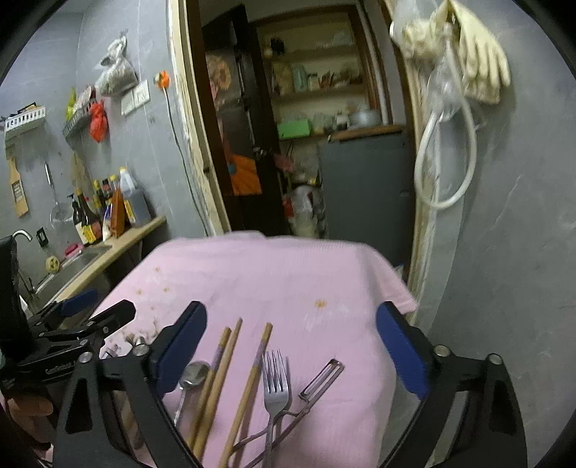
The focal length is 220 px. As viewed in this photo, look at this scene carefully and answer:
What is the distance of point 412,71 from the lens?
0.40 metres

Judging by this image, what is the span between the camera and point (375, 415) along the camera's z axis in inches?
5.44

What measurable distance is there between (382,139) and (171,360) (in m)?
1.01

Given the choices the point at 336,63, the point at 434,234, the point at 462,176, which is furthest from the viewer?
the point at 336,63

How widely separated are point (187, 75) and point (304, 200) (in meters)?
1.18

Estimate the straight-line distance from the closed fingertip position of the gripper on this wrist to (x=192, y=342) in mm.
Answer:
63

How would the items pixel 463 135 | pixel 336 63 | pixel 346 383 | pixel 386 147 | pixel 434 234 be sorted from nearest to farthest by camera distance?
pixel 346 383 → pixel 463 135 → pixel 434 234 → pixel 386 147 → pixel 336 63

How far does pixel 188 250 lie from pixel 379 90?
5.582 ft

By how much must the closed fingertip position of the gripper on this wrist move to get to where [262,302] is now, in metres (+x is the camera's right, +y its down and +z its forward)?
(-0.037, 0.044, 0.161)

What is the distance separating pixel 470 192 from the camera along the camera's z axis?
456 millimetres

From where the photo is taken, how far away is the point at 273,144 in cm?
151.6

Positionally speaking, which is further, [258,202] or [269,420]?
[258,202]

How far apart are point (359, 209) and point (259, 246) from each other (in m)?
0.72

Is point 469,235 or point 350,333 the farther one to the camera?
point 469,235

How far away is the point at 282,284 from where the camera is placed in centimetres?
31.6

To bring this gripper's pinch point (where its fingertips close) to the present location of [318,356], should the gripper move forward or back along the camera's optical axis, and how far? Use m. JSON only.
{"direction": "forward", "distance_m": 0.075}

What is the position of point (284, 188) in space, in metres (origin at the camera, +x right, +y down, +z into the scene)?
(-0.041, -0.411, 1.653)

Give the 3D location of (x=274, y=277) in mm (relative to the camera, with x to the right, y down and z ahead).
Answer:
(-23, 53, 332)

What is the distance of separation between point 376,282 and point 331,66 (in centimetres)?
189.6

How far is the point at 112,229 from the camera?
68.6cm

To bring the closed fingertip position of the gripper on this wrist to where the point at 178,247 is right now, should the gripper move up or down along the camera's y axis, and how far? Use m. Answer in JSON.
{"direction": "up", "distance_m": 0.027}

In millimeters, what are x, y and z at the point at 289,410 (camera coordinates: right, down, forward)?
(0, 148, 156)

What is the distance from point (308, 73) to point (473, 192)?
1.69 metres

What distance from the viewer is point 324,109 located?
5.318 ft

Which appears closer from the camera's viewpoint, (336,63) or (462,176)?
(462,176)

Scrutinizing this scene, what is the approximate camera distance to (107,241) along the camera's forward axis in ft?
2.25

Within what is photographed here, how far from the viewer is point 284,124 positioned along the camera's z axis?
157.9 centimetres
